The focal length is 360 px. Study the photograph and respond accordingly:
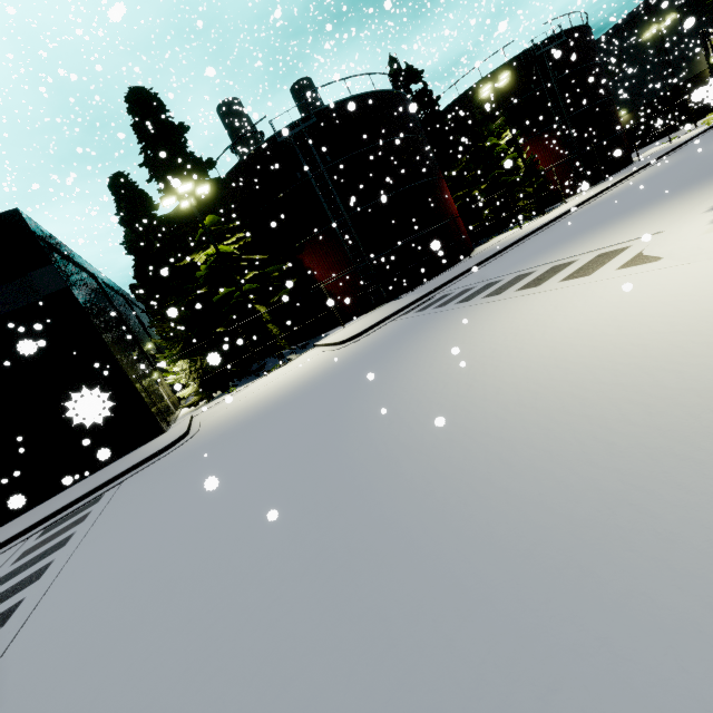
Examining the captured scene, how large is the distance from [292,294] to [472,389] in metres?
21.0

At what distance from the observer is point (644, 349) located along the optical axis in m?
4.43

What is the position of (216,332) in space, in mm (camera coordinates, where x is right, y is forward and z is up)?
(-8738, 22281, 1497)

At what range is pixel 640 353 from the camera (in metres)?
4.38

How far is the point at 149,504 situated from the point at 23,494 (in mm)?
11070

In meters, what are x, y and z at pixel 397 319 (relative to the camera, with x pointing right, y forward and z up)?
(1.85, 16.22, 1.70)

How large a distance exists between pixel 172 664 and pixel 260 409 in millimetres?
9227

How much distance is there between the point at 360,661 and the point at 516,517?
64.1 inches

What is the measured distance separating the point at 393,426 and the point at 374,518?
208 centimetres

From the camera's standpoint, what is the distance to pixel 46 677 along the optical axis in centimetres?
415

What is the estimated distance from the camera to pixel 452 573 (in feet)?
9.29

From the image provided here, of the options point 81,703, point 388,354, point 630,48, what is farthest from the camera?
point 630,48

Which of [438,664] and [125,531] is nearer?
[438,664]

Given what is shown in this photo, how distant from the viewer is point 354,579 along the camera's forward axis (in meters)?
3.25

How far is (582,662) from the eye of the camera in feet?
6.37

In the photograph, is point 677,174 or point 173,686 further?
point 677,174

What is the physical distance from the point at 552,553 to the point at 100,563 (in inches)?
302

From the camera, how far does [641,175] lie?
21812mm

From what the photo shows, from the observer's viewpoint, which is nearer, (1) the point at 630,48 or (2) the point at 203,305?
(2) the point at 203,305

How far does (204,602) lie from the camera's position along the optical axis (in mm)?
4031

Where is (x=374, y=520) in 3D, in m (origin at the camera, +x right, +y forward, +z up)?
(0.20, 3.88, -1.79)

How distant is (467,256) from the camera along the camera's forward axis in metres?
26.5

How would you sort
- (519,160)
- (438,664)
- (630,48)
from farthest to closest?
(630,48)
(519,160)
(438,664)
